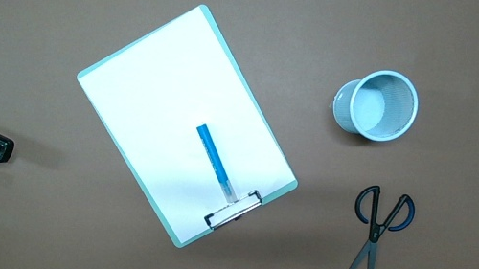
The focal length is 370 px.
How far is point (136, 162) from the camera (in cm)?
57.6
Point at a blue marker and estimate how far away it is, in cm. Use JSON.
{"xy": [209, 145], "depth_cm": 55.9}
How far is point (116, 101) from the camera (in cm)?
56.0
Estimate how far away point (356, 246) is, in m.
0.610
